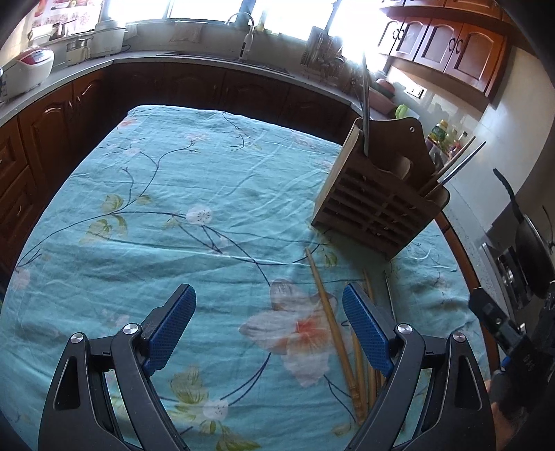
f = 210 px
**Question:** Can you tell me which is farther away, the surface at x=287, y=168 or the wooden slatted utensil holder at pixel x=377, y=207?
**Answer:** the surface at x=287, y=168

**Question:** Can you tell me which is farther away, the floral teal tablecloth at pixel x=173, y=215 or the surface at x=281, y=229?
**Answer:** the surface at x=281, y=229

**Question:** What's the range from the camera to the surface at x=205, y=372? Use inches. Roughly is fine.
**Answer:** 5 inches

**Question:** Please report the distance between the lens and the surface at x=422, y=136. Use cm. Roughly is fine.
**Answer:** 21 centimetres

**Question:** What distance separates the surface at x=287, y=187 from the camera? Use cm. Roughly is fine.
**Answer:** 32 centimetres

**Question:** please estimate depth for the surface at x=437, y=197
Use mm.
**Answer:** 204 millimetres

